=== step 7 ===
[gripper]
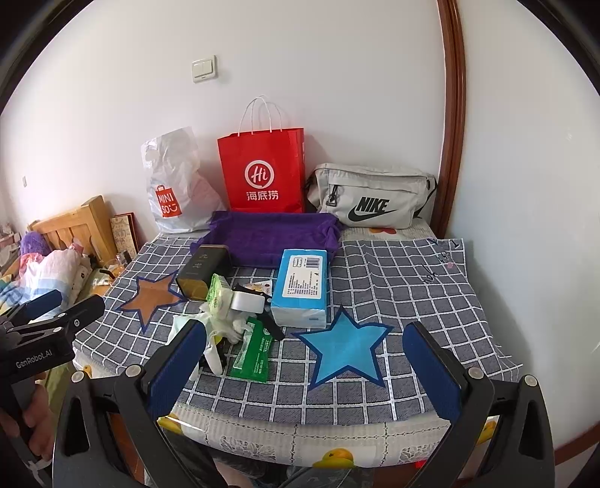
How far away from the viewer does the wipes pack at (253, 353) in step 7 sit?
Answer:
33.4 centimeters
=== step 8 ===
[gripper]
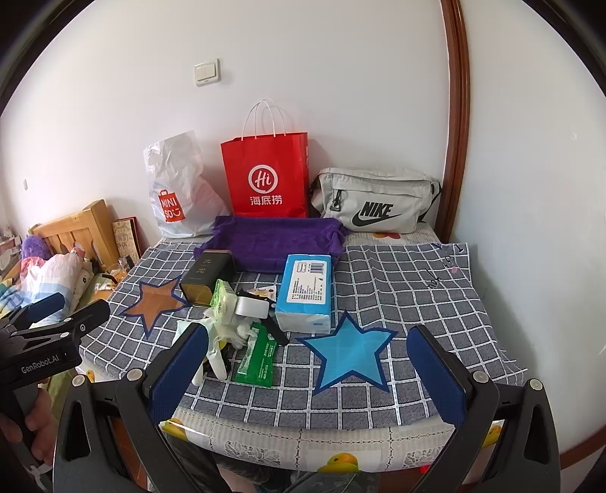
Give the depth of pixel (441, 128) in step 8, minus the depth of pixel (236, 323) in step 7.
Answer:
23.0 centimeters
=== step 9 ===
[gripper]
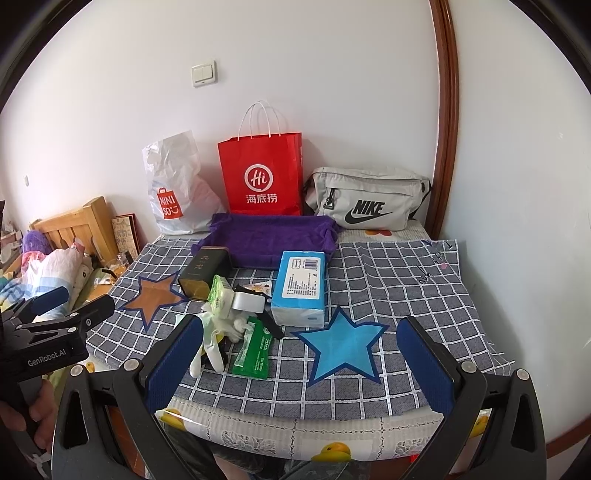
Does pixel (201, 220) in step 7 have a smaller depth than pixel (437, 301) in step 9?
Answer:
no
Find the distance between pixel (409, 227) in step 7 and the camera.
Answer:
66.7 centimeters
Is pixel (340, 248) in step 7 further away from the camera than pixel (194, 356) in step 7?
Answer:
yes
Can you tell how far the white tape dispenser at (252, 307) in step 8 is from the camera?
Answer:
36.0 centimeters
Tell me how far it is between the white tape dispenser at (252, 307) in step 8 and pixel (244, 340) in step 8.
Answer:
6.4 centimeters
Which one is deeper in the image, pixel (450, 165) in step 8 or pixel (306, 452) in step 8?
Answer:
pixel (450, 165) in step 8
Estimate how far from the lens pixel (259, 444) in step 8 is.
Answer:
23.5 centimeters
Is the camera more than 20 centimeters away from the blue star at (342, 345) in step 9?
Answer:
yes
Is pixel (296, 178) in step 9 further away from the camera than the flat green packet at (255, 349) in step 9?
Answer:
yes
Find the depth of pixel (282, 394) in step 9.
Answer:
28.9 centimeters
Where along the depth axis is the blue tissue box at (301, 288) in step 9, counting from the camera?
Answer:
39.9 centimeters
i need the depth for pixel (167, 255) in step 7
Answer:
57.9 centimeters
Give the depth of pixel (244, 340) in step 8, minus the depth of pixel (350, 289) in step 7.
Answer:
-9.2 centimeters
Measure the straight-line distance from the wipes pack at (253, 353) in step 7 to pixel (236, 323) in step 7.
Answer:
6.3 centimeters
